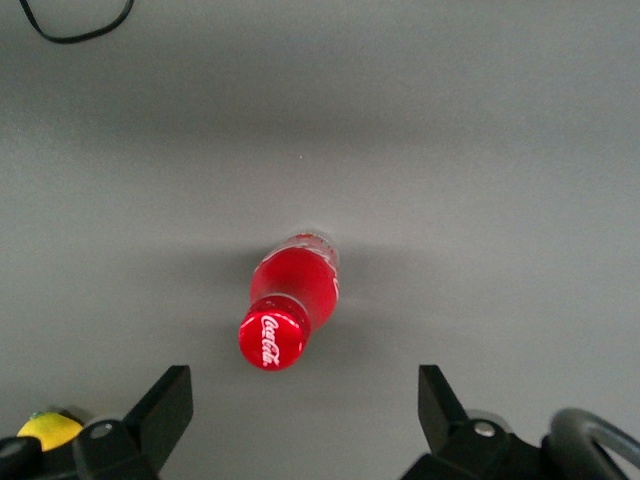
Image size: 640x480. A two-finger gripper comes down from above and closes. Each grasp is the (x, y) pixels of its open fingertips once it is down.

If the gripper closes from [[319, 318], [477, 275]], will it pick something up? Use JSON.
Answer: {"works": false, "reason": "finger_hits_object"}

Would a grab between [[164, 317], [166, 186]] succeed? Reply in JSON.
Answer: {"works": false, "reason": "misses"}

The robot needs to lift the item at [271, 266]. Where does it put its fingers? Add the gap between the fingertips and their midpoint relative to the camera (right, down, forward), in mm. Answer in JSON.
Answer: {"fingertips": [[237, 281], [336, 326]], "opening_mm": 49, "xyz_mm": [-17, 28, 173]}

